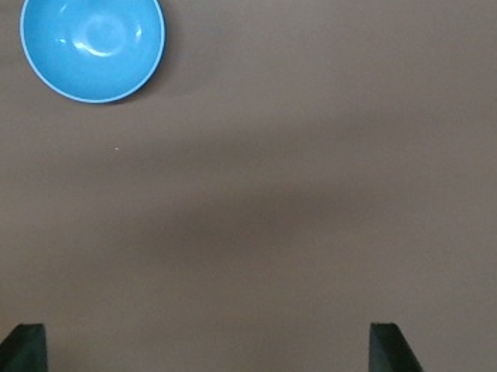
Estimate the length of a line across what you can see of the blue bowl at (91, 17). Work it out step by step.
Actual size: about 13.5 cm
Edge pixels: (20, 30), (164, 30)
Apparent size = 164 - 20 = 144 px
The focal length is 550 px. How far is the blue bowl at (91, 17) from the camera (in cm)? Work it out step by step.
Distance from the camera = focal length * actual size / apparent size = 550 * 13.5 / 144 = 51.6 cm
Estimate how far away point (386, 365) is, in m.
0.130
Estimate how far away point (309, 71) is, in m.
0.578
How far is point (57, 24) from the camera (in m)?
0.538
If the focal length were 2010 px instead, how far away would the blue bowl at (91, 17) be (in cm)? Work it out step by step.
Distance from the camera = focal length * actual size / apparent size = 2010 * 13.5 / 144 = 188.4 cm
